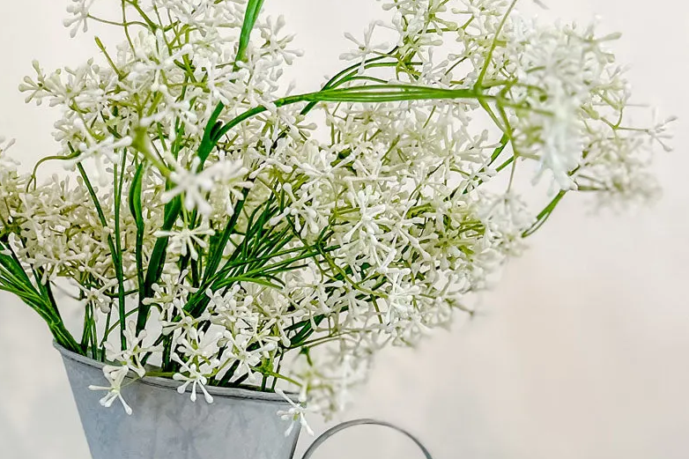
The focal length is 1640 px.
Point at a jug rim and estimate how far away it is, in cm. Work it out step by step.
Position in the image: (175, 381)
Edges: (55, 350), (288, 403)
Size in pixels = √((288 - 55)² + (403 - 350)²) = 239 px
Real size ≈ 9.5 cm
Distance from the camera = focal length · real size / size in pixels = 1640 · 9.5 / 239 = 65.2 cm
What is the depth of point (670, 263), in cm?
99.6
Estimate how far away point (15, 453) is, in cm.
91.3
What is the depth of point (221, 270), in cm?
64.5
